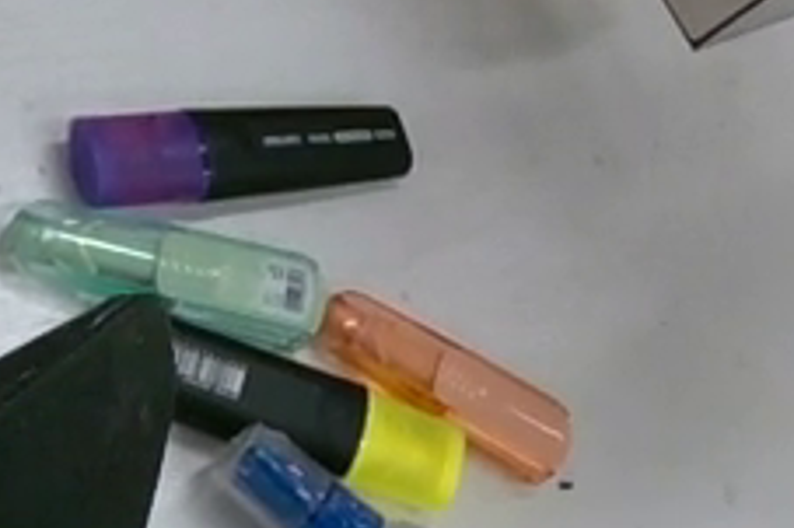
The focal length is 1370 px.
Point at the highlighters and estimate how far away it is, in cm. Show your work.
Location: (445, 386)
Edge pixels: (327, 302), (563, 458)
Span in the image = sqrt((563 - 327)^2 + (458 - 302)^2) = 283 px
Physical span: about 8.5 cm
Distance = focal length * physical span / span in the image = 1370 * 8.5 / 283 = 41.1 cm
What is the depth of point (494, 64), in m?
0.480
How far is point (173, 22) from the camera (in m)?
0.407
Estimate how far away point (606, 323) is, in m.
0.460
